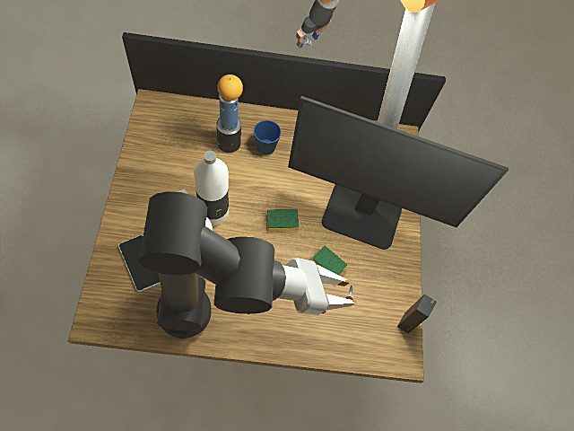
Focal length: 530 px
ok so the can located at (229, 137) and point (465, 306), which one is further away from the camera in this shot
point (465, 306)
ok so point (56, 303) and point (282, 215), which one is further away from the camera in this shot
point (56, 303)
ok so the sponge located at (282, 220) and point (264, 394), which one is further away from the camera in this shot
point (264, 394)
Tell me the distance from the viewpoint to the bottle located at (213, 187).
~1.35 metres
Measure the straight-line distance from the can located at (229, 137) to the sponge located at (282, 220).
~0.30 metres
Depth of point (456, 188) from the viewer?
~1.33 metres
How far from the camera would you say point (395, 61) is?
~1.25 metres
